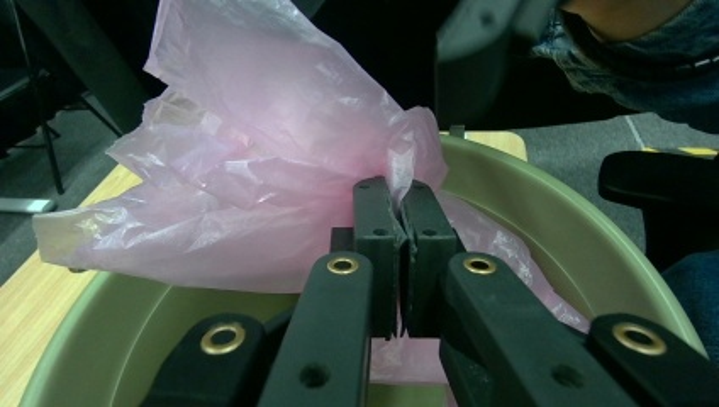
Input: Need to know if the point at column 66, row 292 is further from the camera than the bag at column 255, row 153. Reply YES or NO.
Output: YES.
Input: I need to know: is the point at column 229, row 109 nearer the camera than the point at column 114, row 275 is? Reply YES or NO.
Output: YES.
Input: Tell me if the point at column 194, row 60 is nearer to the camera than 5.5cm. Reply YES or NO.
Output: NO.
